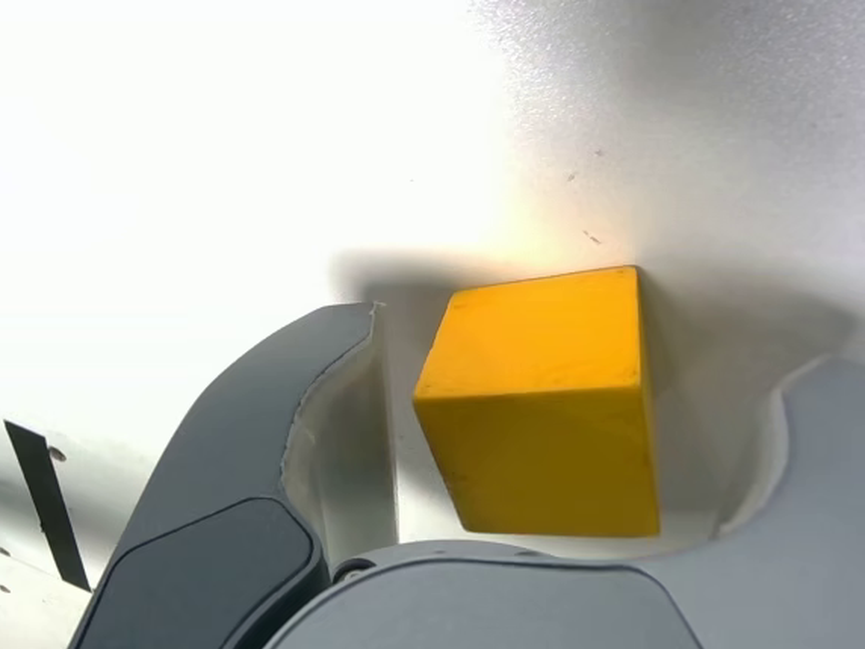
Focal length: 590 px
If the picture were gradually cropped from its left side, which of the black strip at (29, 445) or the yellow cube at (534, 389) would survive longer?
The yellow cube.
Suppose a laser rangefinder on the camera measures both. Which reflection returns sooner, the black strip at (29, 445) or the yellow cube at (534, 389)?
The yellow cube.
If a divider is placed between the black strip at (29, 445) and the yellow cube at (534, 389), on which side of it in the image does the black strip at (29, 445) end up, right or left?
Left.
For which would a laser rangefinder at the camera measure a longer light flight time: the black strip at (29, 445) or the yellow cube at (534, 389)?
The black strip.
